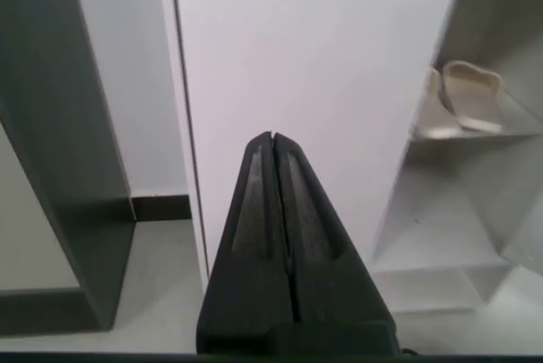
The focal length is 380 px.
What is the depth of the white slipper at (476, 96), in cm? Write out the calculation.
Real size ≈ 7.8 cm
Endpoints: (443, 95), (495, 97)
Size in pixels = √((495 − 443)² + (97 − 95)²) = 52 px
Depth = focal length × real size / size in pixels = 380 × 7.8 / 52 = 57.0 cm
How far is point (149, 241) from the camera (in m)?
0.830
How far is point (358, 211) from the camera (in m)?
0.505
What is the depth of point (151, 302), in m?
0.724
